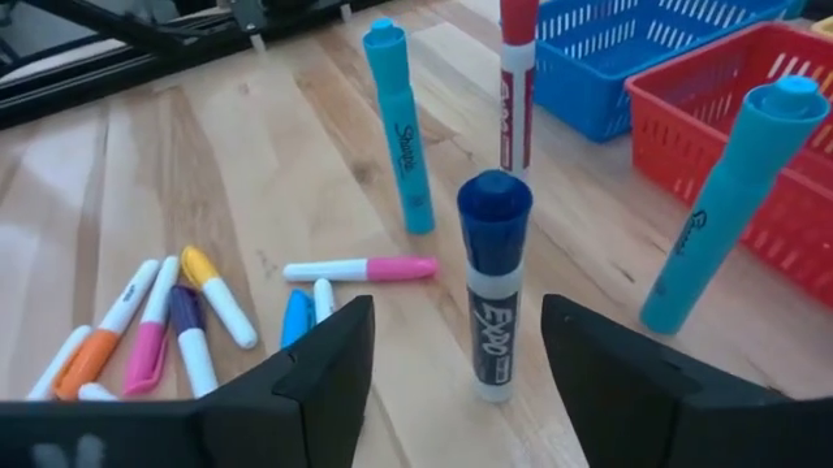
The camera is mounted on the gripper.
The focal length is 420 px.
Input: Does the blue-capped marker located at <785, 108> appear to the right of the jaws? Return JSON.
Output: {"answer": true}
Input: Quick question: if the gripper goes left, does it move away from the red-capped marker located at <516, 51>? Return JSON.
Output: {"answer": true}
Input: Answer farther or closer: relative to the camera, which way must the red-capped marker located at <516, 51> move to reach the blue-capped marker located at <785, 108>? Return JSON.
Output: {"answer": "closer"}
